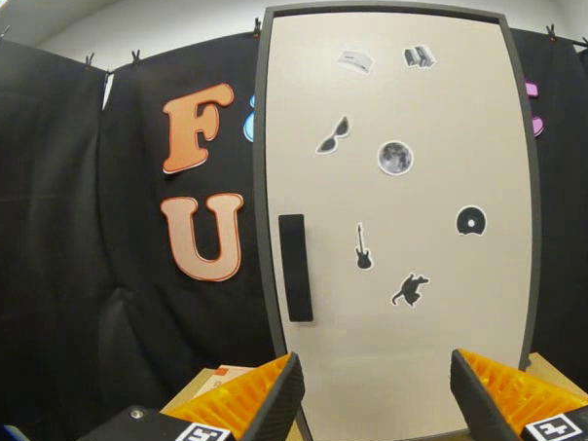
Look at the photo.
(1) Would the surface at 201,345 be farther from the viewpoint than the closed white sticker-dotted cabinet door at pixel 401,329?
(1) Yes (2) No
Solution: 1
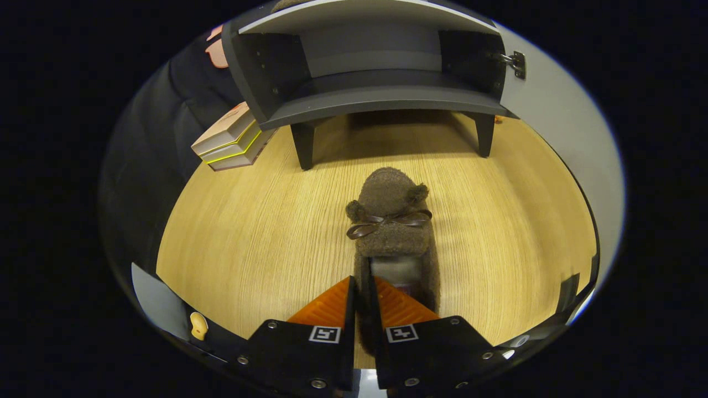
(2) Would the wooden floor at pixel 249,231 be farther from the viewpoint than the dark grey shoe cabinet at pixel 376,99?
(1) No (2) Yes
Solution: 2
